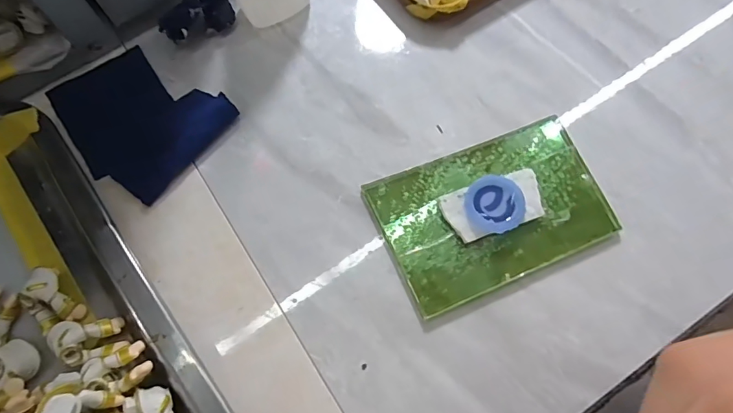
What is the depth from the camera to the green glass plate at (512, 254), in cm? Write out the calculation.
Opposite edges: (391, 256), (588, 167)
Real size across the view ≈ 10.3 cm
Size in the image = √((588 − 391)² + (256 − 167)²) = 216 px
Focal length ≈ 440 px
Depth = focal length × real size / size in the image = 440 × 10.3 / 216 = 21.0 cm
